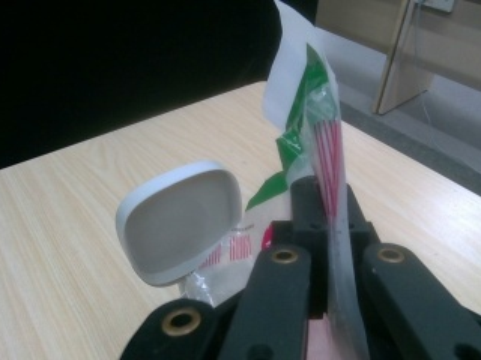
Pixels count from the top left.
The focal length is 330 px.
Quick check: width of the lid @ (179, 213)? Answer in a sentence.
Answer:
My estimate is 2.9 in.
